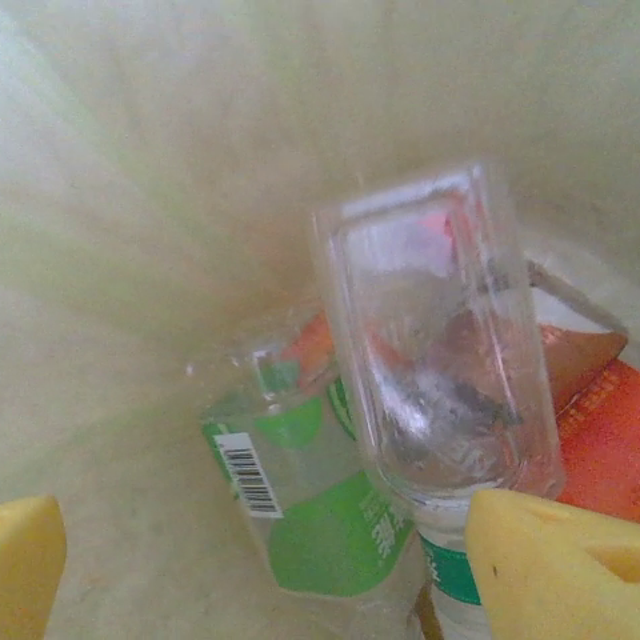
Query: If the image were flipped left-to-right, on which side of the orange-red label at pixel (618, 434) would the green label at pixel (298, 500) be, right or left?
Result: right
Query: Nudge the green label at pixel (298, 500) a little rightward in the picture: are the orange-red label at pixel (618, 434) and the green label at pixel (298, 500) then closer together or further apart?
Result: closer together
